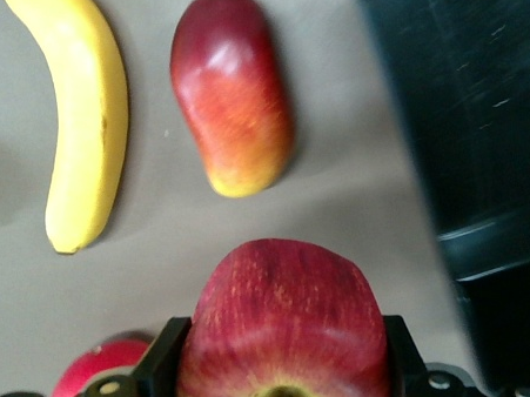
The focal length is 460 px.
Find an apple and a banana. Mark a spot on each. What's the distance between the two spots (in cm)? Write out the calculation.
Apple: at (284, 358), depth: about 12.0 cm
Banana: at (68, 26), depth: about 25.9 cm
Offset in the image plane: about 18.6 cm
Depth offset = 25.9 - 12.0 = 13.9 cm
Distance = sqrt(offset in the image plane^2 + depth offset^2) = sqrt(18.6^2 + 13.9^2) = 23.2 cm
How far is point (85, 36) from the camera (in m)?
0.260
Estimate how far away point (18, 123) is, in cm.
30.4
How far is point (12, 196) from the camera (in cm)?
31.8
